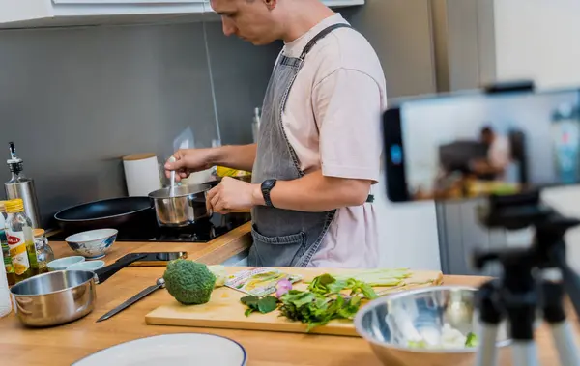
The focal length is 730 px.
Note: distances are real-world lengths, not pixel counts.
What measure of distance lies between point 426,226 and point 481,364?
2.21 metres

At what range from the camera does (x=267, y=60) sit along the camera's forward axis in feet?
10.2

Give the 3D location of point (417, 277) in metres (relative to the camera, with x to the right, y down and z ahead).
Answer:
(0.24, 0.18, 1.40)

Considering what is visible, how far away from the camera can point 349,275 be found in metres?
1.44

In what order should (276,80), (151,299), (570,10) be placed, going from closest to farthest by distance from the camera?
(151,299), (276,80), (570,10)

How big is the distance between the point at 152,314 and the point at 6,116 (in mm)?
980

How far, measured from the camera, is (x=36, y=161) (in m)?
2.16

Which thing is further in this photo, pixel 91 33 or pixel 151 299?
pixel 91 33

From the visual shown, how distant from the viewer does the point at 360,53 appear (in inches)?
65.2

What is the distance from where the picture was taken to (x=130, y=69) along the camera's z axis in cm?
249

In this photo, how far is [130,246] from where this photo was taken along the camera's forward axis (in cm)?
202

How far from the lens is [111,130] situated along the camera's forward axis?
242 cm

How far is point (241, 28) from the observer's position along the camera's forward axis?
1772 mm

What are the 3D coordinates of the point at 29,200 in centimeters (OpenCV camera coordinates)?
(-73, 5, 204)

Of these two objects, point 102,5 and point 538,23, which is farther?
point 538,23

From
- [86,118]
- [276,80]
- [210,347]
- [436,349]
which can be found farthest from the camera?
[86,118]

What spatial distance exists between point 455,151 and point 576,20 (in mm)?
2472

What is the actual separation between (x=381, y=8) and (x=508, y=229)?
7.76 feet

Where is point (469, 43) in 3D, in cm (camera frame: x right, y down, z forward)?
(72, -56, 293)

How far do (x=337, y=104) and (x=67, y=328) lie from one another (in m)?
0.72

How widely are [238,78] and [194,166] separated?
87 cm

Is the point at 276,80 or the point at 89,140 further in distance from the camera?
the point at 89,140

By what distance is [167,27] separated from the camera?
2617mm
